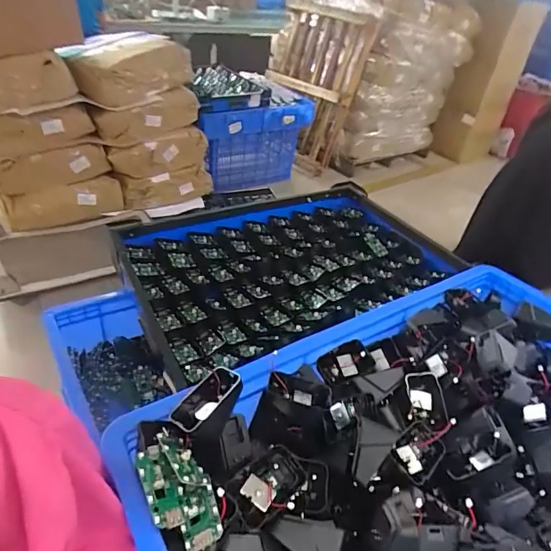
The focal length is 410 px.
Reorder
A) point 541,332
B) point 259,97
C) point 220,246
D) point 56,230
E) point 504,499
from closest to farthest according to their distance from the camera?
point 504,499, point 541,332, point 220,246, point 56,230, point 259,97

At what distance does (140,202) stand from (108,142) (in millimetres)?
350

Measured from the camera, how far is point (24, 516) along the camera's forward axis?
219 millimetres

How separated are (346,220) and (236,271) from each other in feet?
1.131

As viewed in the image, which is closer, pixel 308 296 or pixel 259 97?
pixel 308 296

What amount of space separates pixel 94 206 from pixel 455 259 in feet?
5.715

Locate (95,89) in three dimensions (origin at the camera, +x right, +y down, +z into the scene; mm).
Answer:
(-891, -923, 2040)

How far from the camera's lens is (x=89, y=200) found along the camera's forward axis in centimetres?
204.8

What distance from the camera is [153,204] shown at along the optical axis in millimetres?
2257

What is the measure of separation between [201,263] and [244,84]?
203.8 centimetres

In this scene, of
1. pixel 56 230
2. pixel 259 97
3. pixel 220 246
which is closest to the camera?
pixel 220 246

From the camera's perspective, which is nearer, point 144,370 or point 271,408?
point 271,408

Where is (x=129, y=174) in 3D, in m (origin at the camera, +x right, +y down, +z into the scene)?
(-0.744, -0.515, 2.099)

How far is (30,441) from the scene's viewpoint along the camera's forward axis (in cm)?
22.5

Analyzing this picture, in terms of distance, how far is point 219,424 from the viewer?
37.9 cm

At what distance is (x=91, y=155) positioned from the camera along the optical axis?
199.1cm

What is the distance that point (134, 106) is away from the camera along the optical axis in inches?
81.12

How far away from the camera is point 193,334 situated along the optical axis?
0.684m

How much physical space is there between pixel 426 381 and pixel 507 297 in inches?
11.03

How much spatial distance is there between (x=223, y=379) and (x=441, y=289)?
39.3cm

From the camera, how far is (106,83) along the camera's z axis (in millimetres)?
2016

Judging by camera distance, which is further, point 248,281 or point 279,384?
point 248,281

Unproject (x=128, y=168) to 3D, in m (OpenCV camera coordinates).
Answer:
(-0.749, -0.544, 2.094)
